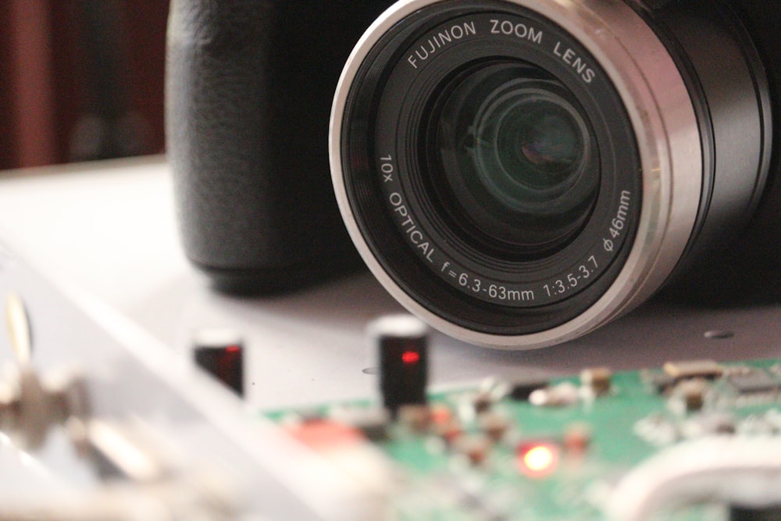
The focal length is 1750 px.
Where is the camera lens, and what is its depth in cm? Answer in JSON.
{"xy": [514, 158], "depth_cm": 24.5}
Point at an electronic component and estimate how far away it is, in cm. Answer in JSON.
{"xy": [401, 359], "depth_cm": 21.3}
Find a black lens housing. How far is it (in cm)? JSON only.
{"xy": [404, 140], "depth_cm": 24.0}
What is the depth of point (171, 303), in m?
0.260
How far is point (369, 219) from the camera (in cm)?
23.8
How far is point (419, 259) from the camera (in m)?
0.241
